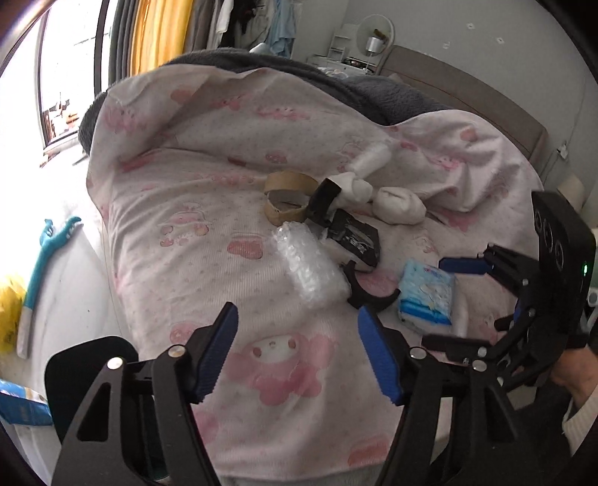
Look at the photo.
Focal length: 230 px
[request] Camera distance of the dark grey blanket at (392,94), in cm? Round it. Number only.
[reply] 32
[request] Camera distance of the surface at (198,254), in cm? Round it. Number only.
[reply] 17
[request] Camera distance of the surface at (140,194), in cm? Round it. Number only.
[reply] 21
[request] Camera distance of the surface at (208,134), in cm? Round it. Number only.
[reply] 27
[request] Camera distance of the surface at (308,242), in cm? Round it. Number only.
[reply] 17
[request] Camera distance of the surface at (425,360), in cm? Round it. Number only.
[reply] 7
